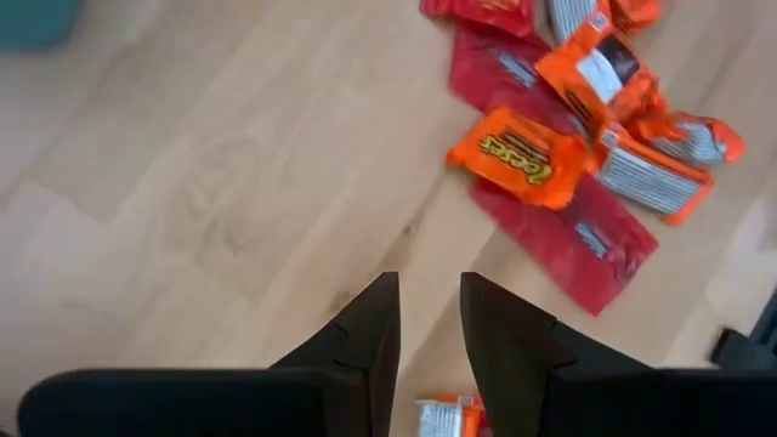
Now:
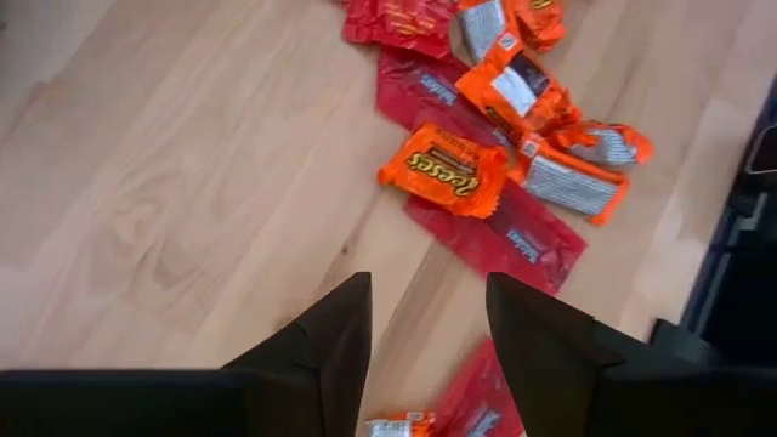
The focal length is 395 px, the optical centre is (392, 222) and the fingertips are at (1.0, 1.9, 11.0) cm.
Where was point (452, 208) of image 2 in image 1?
[522, 195]
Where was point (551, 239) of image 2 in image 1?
[621, 236]
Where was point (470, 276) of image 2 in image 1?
[533, 265]
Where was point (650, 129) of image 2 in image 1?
[741, 125]
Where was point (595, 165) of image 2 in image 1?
[678, 161]
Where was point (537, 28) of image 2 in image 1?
[630, 8]
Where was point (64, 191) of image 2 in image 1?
[144, 151]
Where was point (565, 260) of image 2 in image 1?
[633, 258]
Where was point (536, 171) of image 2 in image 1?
[613, 164]
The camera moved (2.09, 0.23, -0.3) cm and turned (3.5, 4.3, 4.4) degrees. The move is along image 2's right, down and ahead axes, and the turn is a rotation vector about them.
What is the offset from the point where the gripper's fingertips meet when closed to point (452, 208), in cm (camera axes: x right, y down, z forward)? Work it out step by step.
Match in image 1: (522, 195)
Lens distortion: small
Without the rotation = (522, 195) rotated by (-3.5, -4.3, -4.4) degrees = (488, 211)
Disparity in x = 488 - 452 = 36 px
Pixels from centre = 488 - 392 = 96 px
Depth = (focal length * move right - pixels from centre * move ahead) / disparity = (395 * 2.09 - 96 * (-0.3)) / 36 = (825.55 - (-28.8)) / 36 = 854.35 / 36 = 23.7 cm
Right of the camera = (x - centre x) * depth / focal length = (452 - 392) * 23.7 / 395 = 3.6 cm
Down from the camera = (y - centre y) * depth / focal length = (208 - 222) * 23.7 / 395 = -0.8 cm
Offset = (right, down, depth) - fingertips = (3.6, -0.8, 23.7) - (1.0, 1.9, 11.0) = (2.6, -2.7, 12.7) cm
Between the fingers? no
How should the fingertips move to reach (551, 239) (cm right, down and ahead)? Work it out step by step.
Match in image 1: (621, 236)
Lens distortion: small
Without the rotation = (621, 236) rotated by (-3.5, -4.3, -4.4) degrees = (585, 243)
Disparity in x = 585 - 551 = 34 px
Pixels from centre = 585 - 392 = 193 px
Depth = (focal length * move right - pixels from centre * move ahead) / disparity = (395 * 2.09 - 193 * (-0.3)) / 34 = (825.55 - (-57.9)) / 34 = 883.45 / 34 = 26.0 cm
Right of the camera ~ 10.6 cm
Down from the camera ~ 1.2 cm
Offset = (right, down, depth) - fingertips = (10.6, 1.2, 26.0) - (1.0, 1.9, 11.0) = (9.6, -0.7, 15.0) cm
Between the fingers? no
